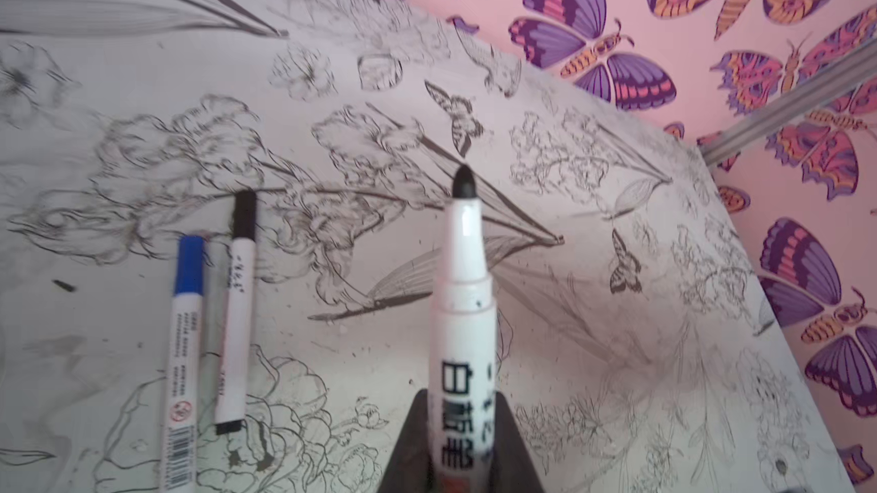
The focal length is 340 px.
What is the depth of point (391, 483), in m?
0.06
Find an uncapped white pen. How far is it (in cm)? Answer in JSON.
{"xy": [463, 298], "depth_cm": 6.2}
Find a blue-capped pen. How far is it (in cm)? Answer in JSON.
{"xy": [182, 340], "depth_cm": 18.6}
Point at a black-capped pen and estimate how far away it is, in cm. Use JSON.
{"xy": [237, 308], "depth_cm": 20.3}
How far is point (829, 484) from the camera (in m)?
0.44
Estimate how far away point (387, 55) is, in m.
0.38
